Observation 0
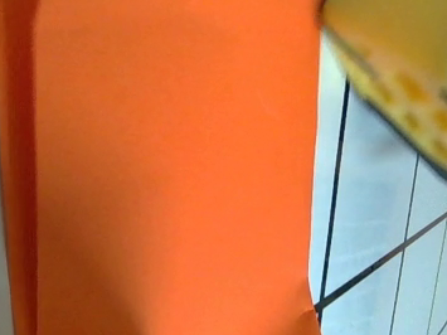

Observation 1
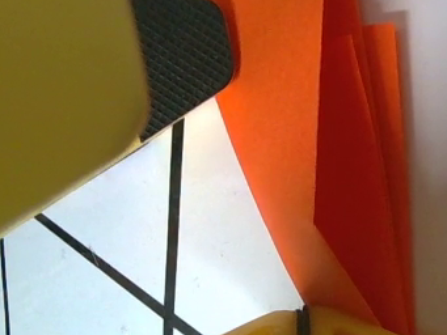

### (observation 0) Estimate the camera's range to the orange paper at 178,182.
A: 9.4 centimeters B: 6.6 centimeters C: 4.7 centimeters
A

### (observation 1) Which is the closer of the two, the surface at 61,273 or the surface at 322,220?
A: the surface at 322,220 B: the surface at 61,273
A

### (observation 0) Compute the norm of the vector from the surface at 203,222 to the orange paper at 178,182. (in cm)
1.3 centimeters

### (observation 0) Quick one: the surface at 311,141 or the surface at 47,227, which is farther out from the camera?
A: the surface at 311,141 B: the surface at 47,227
A

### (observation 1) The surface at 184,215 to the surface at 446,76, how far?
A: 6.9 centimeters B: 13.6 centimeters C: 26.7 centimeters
A

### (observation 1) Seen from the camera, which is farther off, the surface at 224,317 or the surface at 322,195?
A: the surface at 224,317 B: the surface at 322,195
A

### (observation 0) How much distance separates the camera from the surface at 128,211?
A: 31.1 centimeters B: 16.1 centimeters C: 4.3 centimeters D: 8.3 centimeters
D

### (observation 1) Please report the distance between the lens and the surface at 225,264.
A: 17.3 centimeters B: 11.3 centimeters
B

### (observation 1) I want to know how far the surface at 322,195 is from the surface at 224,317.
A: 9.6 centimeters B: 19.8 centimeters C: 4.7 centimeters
C

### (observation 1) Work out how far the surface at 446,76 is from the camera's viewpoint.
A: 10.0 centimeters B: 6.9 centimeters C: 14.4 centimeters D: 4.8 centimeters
B

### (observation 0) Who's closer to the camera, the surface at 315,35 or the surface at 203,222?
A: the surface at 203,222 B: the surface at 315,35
A

